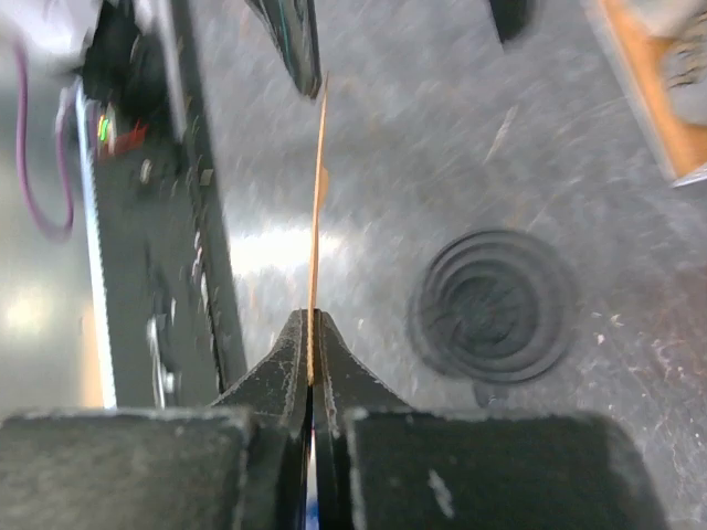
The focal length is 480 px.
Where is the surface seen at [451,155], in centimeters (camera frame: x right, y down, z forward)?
(10.4, -11.8, 51.9)

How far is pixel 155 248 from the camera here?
512 mm

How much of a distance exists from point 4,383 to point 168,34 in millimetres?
446

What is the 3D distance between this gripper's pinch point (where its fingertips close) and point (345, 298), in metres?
0.349

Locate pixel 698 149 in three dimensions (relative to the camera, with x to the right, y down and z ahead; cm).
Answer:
(34.1, -11.5, 49.6)

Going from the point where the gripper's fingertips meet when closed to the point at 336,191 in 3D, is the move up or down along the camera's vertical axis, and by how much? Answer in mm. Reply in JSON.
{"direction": "up", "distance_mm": 98}

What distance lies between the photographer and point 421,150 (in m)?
0.522

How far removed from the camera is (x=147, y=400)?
0.483 m

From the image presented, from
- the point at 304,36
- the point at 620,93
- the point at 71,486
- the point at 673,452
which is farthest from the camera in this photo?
the point at 620,93

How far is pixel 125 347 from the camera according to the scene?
1.620 ft

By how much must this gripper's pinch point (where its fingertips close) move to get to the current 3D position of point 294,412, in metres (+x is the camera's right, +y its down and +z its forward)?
(0.004, 0.006, -0.073)

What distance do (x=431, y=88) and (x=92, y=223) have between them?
411mm

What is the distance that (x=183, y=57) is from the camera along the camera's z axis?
55.6cm

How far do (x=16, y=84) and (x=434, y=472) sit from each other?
71.6 centimetres

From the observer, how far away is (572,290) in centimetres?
32.7

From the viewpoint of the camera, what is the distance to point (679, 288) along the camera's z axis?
48.6cm

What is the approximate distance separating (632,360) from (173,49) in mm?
604

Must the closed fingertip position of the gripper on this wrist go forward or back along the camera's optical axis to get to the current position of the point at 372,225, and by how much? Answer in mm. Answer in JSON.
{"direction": "forward", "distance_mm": 361}

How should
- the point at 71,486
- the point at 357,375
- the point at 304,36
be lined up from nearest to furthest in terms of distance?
the point at 71,486, the point at 357,375, the point at 304,36

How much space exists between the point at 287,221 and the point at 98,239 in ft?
0.711

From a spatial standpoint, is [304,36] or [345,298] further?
[345,298]

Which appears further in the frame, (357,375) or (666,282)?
(666,282)

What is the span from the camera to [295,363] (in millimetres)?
100

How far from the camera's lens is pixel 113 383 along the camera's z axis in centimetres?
48.9

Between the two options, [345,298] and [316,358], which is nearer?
[316,358]

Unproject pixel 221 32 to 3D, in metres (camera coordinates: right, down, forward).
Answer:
(-0.158, -0.278, 0.557)

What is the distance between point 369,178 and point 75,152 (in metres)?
0.348
